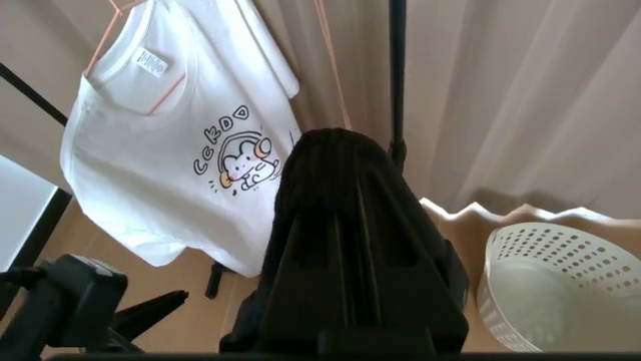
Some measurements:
- How far from the camera would you say point (x=585, y=35) is?
- About 63.2 centimetres.
- Can you tell if point (x=392, y=83) is closer to the camera than point (x=420, y=158)?
- Yep.
- Point (x=191, y=340) or point (x=497, y=70), which one's closer?
- Point (x=497, y=70).
- Tell me how far into the scene point (x=306, y=95) sits, measured from the camera.
- About 86.3 centimetres.
